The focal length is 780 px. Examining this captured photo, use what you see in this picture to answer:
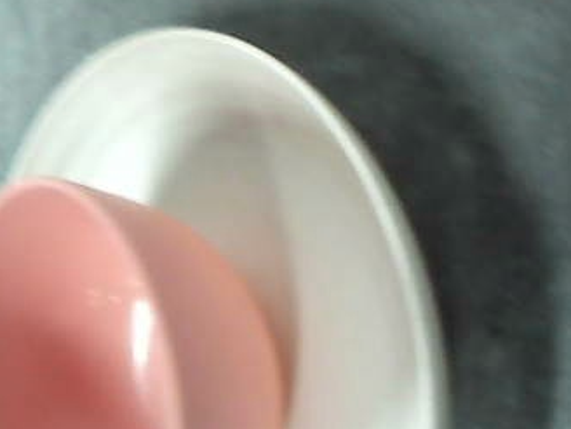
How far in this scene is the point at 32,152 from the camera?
0.882 feet

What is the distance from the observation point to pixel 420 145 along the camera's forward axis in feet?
0.613

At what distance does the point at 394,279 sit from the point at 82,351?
0.116 m

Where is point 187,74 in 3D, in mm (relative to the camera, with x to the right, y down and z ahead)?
(-28, -39, 222)

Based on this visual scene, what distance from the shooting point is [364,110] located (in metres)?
0.199

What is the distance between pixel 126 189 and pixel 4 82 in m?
0.116

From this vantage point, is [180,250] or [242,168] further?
[242,168]

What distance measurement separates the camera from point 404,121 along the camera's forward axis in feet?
0.625

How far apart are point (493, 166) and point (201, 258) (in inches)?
2.71

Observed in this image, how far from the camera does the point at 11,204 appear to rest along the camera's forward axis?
203mm

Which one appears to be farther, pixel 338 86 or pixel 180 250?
pixel 338 86

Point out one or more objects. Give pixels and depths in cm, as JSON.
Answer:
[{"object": "bowl", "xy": [100, 422], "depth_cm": 24.3}, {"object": "plate", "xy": [361, 386], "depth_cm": 18.9}]

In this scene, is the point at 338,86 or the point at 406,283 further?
the point at 338,86

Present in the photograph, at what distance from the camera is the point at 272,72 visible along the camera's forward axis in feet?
0.605

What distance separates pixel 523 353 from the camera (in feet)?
0.546

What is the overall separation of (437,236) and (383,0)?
0.059m

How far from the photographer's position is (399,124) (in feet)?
0.629

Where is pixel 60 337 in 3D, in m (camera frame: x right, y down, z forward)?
(-0.072, 0.039, 0.243)
